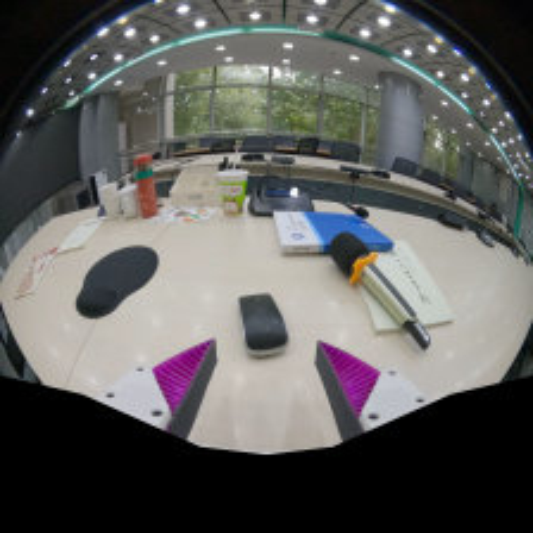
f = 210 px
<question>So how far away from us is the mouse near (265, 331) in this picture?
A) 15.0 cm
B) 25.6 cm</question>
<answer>B)</answer>
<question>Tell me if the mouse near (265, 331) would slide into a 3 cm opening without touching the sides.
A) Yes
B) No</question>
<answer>B)</answer>
